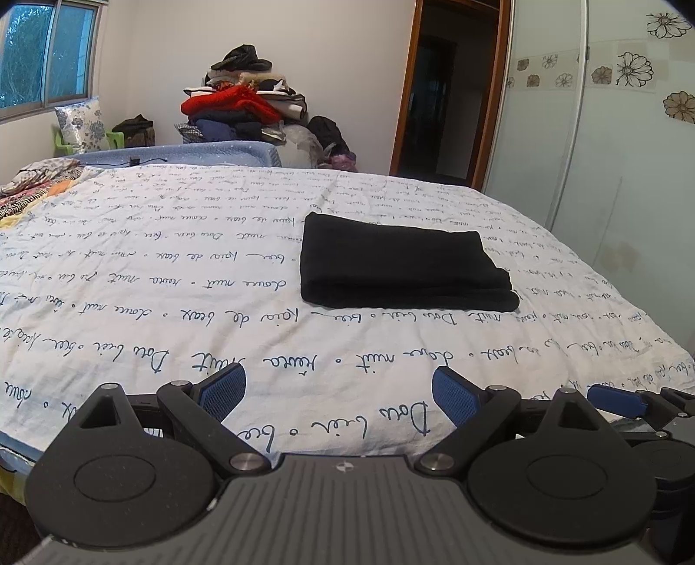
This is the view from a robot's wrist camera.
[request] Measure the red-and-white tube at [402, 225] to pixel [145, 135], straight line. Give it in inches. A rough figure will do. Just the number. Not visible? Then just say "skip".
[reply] skip
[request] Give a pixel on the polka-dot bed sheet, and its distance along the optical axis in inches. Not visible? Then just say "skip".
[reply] skip
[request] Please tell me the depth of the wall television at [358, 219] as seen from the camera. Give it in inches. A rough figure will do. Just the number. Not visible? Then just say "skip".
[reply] skip
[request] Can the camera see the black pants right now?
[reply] Yes
